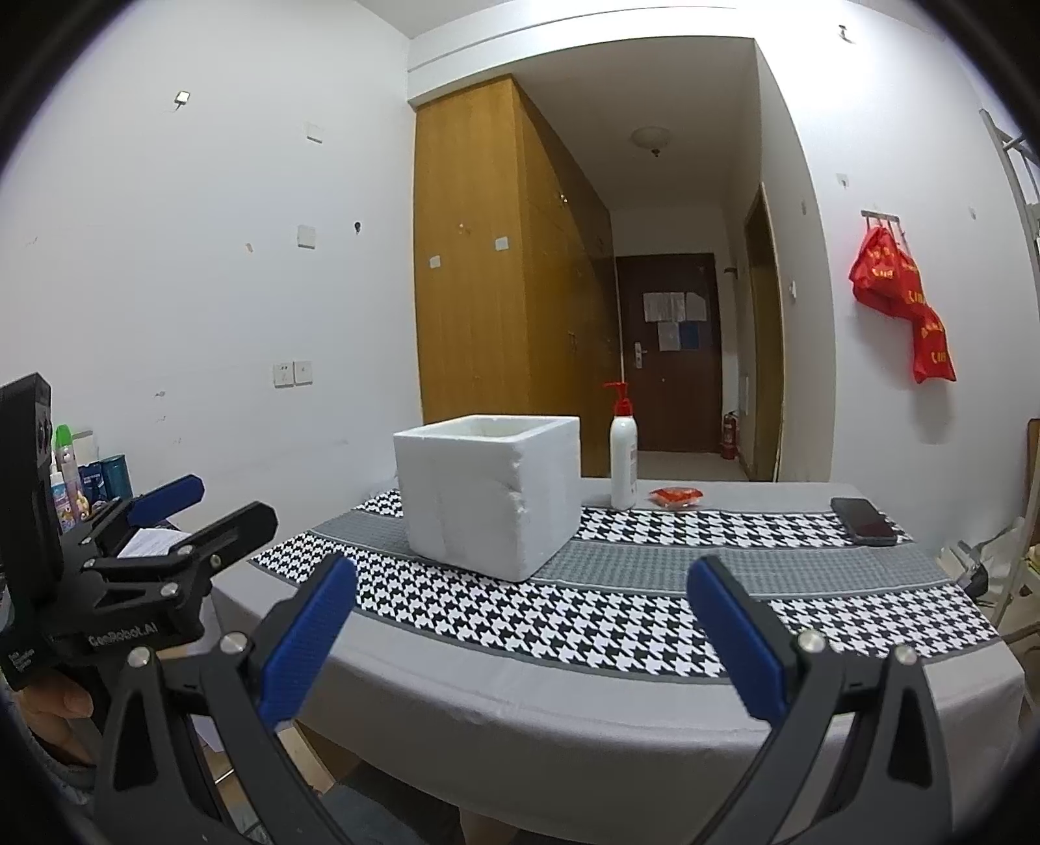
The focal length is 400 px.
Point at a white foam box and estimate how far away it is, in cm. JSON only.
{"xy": [489, 488], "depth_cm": 41.0}
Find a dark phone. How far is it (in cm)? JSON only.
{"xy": [853, 509], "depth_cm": 45.1}
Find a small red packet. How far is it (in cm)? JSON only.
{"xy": [669, 497], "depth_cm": 59.6}
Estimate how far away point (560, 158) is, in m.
2.104
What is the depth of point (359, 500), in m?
1.569
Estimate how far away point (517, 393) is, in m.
1.749
